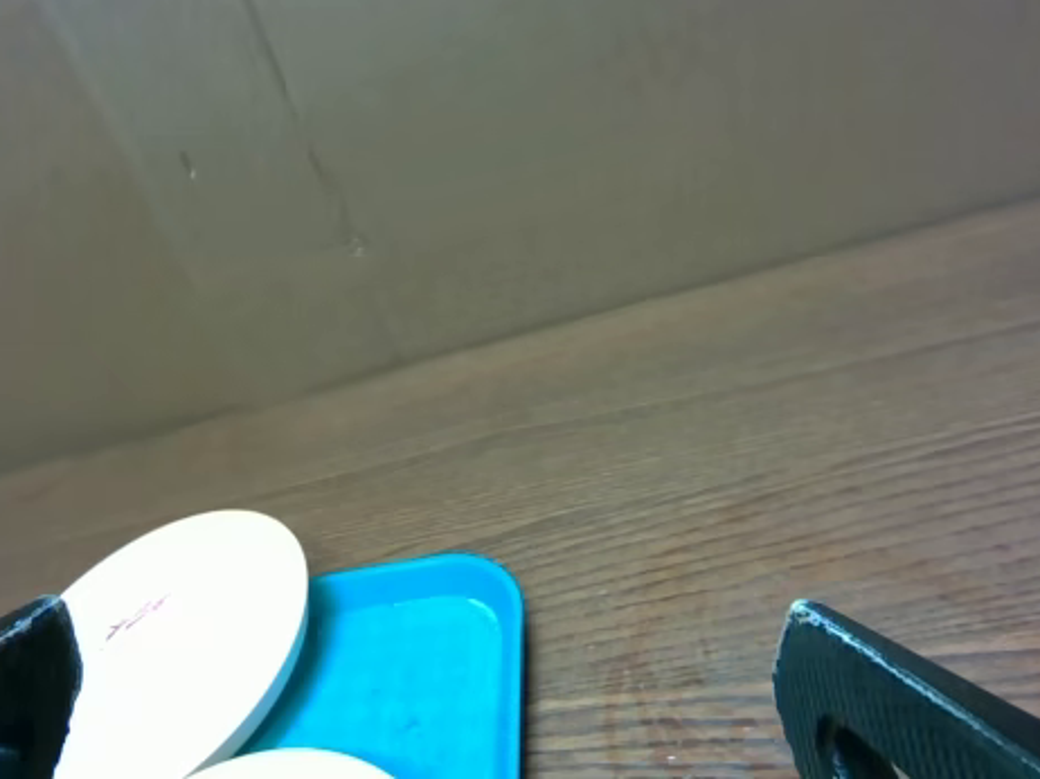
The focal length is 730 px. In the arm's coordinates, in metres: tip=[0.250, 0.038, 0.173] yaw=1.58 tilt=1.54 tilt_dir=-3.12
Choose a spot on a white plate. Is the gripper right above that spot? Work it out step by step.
White plate: pixel (172, 622)
Spot straight below the gripper: below the picture
Gap right in the picture ≈ -0.216 m
Gap up in the picture ≈ 0.236 m
Picture right, in the arm's axes = (cos(yaw), sin(yaw)) = (cos(1.58), sin(1.58)) = (-0.009, 1.000)
Picture up, in the arm's axes = (-sin(yaw), cos(yaw)) = (-1.000, -0.009)
Move = gap right · picture right + gap up · picture up = -0.216 · (-0.009, 1.000) + 0.236 · (-1.000, -0.009) = (-0.234, -0.218) m
New position = tip + move = (0.250, 0.038) + (-0.234, -0.218) = (0.016, -0.180) m
Length of the move = √((-0.234)² + (-0.218)²) = 0.320 m
Lined up (within 0.02 m)? 0.320 ≥ 0.02, so no
